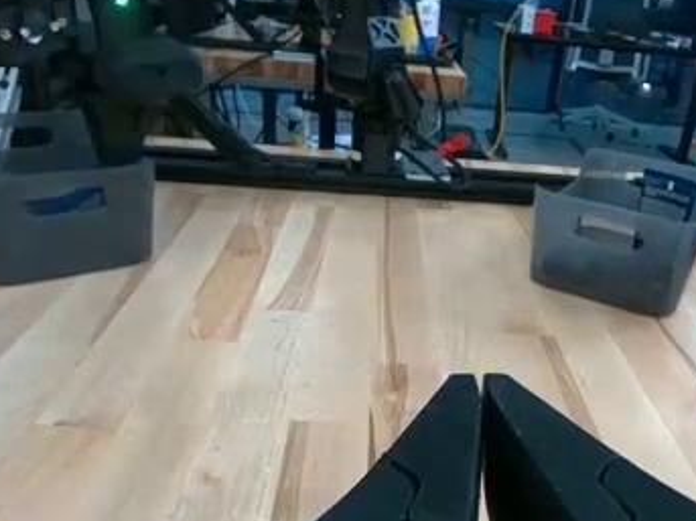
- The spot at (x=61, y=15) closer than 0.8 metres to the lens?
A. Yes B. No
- A
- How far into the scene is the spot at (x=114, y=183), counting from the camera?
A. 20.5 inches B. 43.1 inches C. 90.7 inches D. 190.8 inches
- A
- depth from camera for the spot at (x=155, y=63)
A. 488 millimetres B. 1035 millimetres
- A
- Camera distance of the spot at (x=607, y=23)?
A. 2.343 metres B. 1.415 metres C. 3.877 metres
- C
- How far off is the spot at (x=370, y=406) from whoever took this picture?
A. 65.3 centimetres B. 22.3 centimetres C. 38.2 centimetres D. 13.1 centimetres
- C
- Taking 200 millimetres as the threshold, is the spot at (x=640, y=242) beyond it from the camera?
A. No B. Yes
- B
